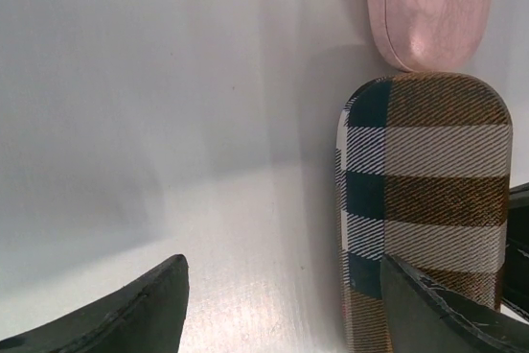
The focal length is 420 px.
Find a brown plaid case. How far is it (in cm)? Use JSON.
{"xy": [425, 126], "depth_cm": 13.5}
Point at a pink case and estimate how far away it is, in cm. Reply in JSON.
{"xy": [428, 15], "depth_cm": 16.1}
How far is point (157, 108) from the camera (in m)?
0.15
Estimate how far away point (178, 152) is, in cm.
15.8
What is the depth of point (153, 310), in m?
0.11
